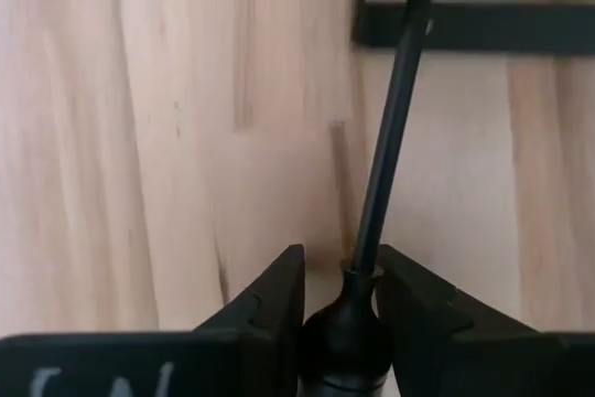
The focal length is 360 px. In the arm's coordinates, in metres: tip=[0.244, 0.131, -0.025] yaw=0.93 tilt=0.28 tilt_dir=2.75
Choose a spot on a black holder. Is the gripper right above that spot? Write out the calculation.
Black holder: at (378, 188)
Where the gripper would land: (342, 264)
Offset right in the image ≈ 0.008 m
Offset up in the image ≈ 0.025 m
Image right, in the arm's axes = (cos(yaw), sin(yaw)) = (cos(0.93), sin(0.93)) = (0.598, 0.802)
Image up, in the arm's axes = (-sin(yaw), cos(yaw)) = (-0.802, 0.598)
Move = offset right × image right + offset up × image up = 0.008 × (0.598, 0.802) + 0.025 × (-0.802, 0.598) = (-0.015, 0.021) m
New position = tip + move = (0.244, 0.131) + (-0.015, 0.021) = (0.229, 0.152) m
Length of the move = √((-0.015)² + 0.021²) = 0.026 m
Lined up (within 0.02 m)? 0.026 ≥ 0.02, so no
